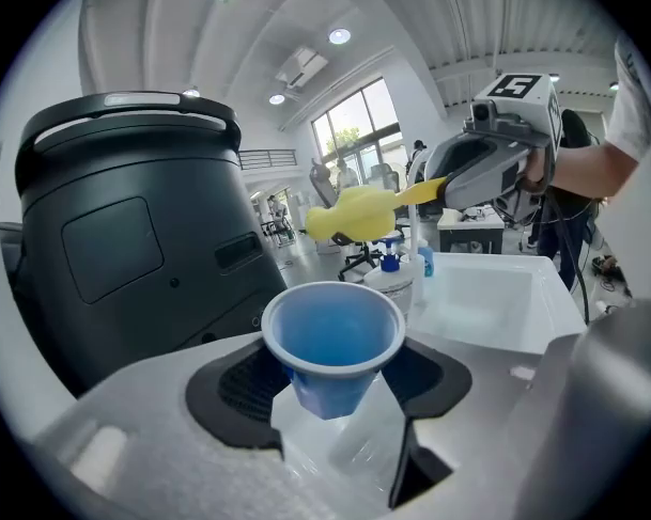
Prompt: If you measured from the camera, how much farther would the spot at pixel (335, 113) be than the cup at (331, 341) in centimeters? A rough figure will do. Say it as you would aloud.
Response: Four hundred thirty-three centimetres.

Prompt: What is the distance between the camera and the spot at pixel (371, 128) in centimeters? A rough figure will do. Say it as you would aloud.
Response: Four hundred three centimetres.

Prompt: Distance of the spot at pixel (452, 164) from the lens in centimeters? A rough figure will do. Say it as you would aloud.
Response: Twelve centimetres.

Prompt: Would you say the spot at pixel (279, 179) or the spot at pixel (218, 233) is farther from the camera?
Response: The spot at pixel (279, 179).

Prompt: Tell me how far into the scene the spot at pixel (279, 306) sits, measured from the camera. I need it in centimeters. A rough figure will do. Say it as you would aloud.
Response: Eight centimetres.

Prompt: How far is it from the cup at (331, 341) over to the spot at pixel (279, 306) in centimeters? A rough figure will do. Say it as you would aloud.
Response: Five centimetres.

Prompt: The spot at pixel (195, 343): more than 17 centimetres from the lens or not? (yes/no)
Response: Yes.

